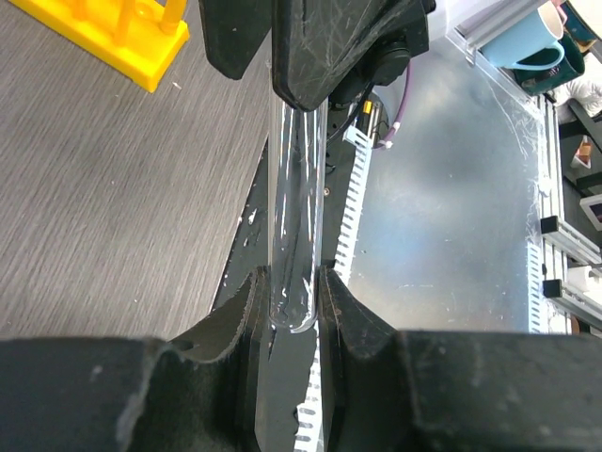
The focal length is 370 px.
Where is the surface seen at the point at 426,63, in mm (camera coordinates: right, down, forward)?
(191, -252, 562)

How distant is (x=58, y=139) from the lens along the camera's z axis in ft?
0.896

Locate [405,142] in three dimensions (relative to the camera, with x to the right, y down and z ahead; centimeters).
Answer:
(13.8, -11.3, 49.0)

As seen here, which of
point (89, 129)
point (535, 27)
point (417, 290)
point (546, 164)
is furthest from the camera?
point (546, 164)

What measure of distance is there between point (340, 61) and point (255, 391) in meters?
0.082

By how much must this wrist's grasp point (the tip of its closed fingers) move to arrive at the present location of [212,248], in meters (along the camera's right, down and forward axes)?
(-0.074, -0.001, 0.167)

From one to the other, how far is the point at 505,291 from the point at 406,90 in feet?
1.044

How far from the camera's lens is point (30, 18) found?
0.282 m

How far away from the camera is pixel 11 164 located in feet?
0.833

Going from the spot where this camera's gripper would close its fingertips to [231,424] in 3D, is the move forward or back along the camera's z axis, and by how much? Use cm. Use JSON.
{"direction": "back", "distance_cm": 8.9}

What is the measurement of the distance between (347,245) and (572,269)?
1.696 feet

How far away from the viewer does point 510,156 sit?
2.070 feet

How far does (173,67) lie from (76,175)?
13.5 centimetres

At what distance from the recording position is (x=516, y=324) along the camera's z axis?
0.526 m

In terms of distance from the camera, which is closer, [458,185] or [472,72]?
[458,185]

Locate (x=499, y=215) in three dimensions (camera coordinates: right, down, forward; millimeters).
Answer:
(307, -20, 569)

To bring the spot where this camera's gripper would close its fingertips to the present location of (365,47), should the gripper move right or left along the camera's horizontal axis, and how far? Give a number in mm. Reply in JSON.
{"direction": "right", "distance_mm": 21}

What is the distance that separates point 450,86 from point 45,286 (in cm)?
58.9

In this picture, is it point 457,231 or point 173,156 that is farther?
point 457,231

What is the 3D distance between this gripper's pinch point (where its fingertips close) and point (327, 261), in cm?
22.8

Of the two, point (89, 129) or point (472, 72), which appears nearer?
point (89, 129)

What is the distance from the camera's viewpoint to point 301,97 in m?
0.096

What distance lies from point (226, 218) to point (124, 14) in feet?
0.570

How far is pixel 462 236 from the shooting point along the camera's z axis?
50.4 cm

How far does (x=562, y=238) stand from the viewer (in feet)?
2.048

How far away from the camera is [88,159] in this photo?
281 mm

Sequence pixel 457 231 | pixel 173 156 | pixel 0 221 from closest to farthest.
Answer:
pixel 0 221 < pixel 173 156 < pixel 457 231
